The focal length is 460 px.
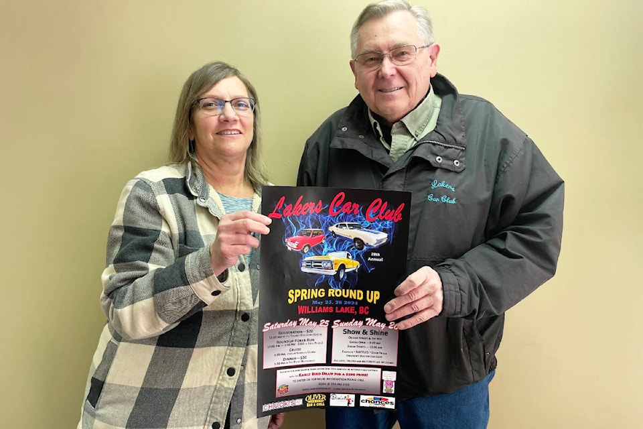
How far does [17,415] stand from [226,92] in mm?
1468

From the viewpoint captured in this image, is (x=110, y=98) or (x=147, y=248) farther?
(x=110, y=98)

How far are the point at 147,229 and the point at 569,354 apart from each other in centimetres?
165

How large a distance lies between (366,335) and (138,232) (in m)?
0.68

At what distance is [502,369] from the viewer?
1.83 m

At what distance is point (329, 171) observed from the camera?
1.52m

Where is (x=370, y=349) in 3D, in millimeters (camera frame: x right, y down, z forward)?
(135, 371, 1260)

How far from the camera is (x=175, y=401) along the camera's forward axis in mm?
1277

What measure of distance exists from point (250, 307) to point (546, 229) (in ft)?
2.89

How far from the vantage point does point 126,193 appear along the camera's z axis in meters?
1.29

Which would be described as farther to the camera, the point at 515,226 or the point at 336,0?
the point at 336,0

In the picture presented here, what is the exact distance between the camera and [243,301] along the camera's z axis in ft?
4.35

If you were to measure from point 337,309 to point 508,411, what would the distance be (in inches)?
42.4

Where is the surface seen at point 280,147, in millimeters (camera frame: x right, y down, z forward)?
(-163, -267, 1815)

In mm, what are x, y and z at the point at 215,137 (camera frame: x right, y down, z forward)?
(-331, -239, 1429)

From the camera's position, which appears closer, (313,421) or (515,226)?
(515,226)

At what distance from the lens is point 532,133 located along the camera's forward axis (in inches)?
70.2

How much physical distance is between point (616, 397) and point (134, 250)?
1.88 metres

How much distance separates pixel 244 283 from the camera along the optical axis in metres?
1.33

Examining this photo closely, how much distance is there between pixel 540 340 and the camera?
1820 mm

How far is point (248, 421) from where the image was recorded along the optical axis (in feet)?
4.42
